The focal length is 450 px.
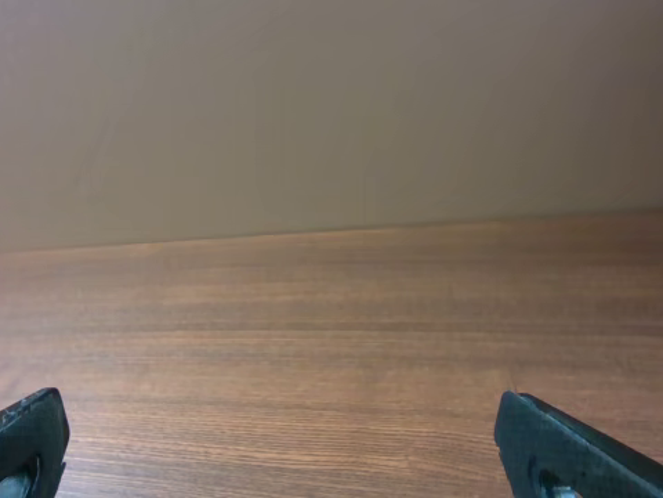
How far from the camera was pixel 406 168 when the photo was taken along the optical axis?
57.4 centimetres

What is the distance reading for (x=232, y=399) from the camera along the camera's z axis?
0.359m

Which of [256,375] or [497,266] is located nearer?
[256,375]

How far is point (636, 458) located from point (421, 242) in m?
0.506

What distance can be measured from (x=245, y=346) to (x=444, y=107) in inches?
13.88

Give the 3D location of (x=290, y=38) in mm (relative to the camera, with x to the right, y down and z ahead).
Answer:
(-48, -242, 511)

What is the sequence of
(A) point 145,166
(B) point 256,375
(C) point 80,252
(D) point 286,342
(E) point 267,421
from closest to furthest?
1. (E) point 267,421
2. (B) point 256,375
3. (D) point 286,342
4. (A) point 145,166
5. (C) point 80,252

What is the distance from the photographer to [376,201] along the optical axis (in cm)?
60.0

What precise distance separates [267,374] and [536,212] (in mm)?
403

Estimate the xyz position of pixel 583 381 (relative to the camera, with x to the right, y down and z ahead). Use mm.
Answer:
(183, 97, 344)

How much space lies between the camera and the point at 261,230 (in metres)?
0.638

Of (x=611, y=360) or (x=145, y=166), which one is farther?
(x=145, y=166)

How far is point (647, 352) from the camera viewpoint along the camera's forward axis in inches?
14.33

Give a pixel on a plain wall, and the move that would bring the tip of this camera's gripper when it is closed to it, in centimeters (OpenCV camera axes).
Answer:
(296,112), offset (-3.6, -20.3, 45.8)

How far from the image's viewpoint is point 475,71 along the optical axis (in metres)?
0.512

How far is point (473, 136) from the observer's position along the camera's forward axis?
1.797 ft

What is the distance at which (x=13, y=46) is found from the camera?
541 millimetres

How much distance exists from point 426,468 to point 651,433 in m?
0.143
